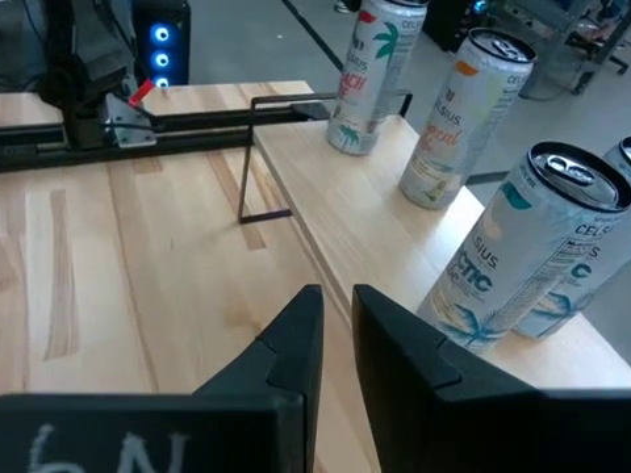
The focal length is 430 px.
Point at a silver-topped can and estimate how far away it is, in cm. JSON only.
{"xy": [563, 199], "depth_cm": 20.2}
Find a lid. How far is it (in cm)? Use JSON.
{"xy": [584, 179], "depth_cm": 21.4}
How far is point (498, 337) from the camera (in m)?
0.290
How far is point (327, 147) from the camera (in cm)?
46.0
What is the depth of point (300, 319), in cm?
8.3
